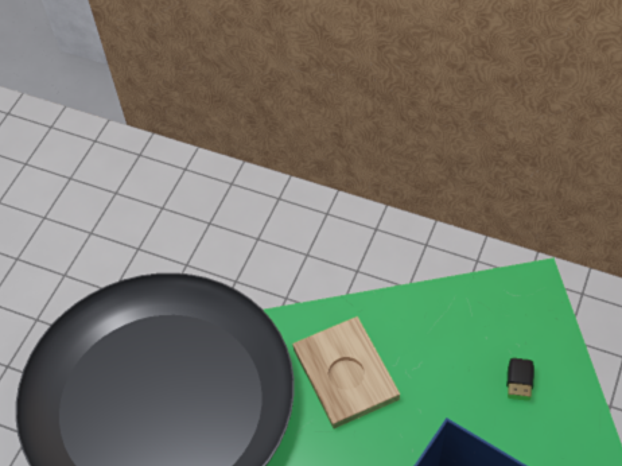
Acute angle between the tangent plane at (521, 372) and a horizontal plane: 0°
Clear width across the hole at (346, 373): 2.6 cm
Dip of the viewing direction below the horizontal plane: 56°
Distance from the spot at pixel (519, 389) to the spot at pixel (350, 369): 12.2 cm
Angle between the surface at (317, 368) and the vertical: 90°
